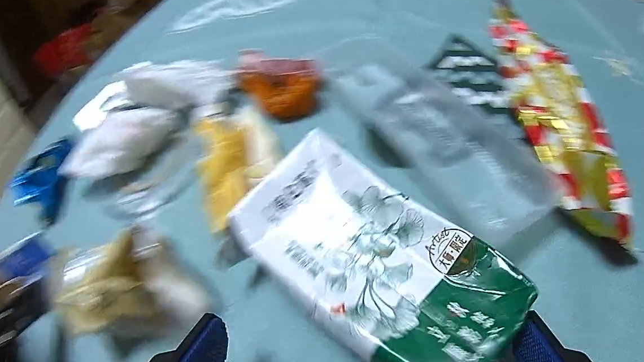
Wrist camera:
Trading the positions of the red-and-gold wrapper and the white-and-green pack, which of them, the white-and-green pack or the red-and-gold wrapper, moves to the right? -> the white-and-green pack
With a depth crop keeping only points farther than some threshold, which of the white-and-green pack or the red-and-gold wrapper could be kept while the other is removed? -> the red-and-gold wrapper
Was the camera aimed too far right to have the red-and-gold wrapper centred? -> no
Rotate this image 180 degrees: would the white-and-green pack then appear higher than the red-and-gold wrapper? -> yes
